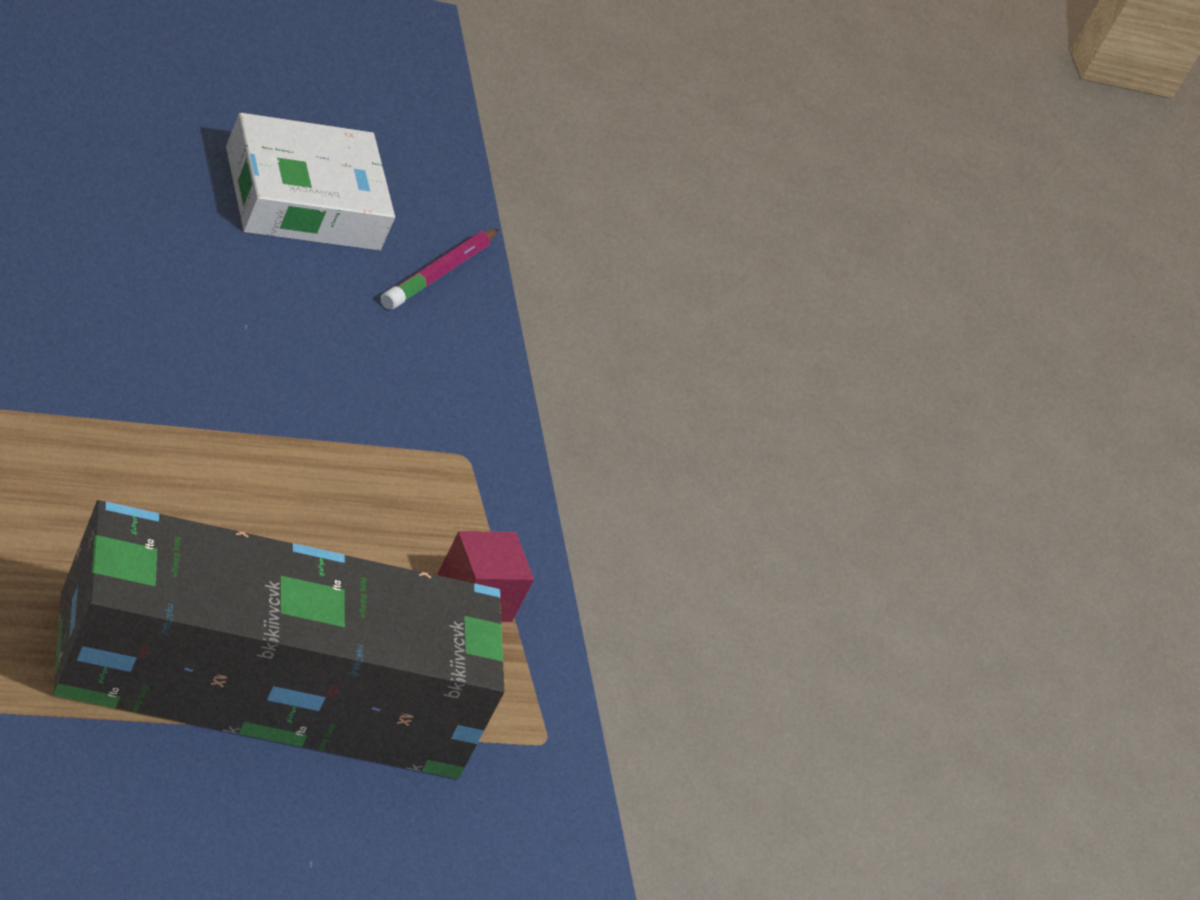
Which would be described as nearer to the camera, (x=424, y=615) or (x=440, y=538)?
(x=424, y=615)

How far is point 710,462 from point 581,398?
0.423 ft

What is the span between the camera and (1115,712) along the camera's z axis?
3.056 m

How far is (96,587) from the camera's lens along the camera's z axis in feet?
5.321

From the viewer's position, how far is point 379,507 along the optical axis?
6.021 feet

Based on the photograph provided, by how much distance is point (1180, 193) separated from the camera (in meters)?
3.701

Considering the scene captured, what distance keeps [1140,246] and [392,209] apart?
5.789 ft

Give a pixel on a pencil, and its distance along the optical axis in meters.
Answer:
(436,269), 1.979 meters

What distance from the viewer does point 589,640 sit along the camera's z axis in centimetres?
287.3

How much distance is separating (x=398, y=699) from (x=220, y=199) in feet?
1.356

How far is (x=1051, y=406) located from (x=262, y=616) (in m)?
1.802

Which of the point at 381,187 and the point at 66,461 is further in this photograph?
the point at 381,187

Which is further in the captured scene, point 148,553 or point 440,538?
point 440,538

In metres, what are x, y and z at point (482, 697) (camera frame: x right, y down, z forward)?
(-0.057, 0.120, 1.675)

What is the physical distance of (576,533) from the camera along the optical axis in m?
2.962

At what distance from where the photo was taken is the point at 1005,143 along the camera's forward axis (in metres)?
3.644

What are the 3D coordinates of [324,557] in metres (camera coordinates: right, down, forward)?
(-0.135, 0.053, 1.692)

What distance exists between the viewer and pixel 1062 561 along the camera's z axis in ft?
10.431
